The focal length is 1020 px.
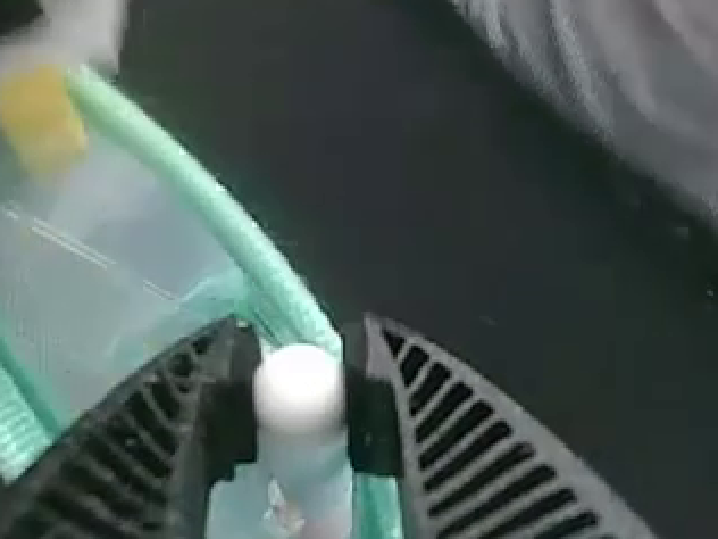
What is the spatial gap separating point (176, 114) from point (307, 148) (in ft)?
0.171

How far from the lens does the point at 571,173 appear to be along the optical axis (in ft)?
1.533

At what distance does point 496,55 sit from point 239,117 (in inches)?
6.50

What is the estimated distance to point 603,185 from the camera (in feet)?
1.554

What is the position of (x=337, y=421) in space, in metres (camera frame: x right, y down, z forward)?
(-0.003, 0.019, 0.128)

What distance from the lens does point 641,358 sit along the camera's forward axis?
1.344 feet

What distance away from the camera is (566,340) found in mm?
396

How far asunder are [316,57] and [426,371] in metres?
0.335

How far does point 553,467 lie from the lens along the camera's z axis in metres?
0.098

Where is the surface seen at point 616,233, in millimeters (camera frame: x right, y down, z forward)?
(116, -16, 455)

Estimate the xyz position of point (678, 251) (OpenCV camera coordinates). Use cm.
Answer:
(14.8, -0.8, 46.7)

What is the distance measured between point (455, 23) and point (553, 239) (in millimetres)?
135

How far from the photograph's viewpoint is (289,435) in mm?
126

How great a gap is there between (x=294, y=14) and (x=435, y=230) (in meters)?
0.122

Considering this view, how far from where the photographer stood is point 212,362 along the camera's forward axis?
0.118 meters

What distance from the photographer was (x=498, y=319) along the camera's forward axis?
1.264 feet

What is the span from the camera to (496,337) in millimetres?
379
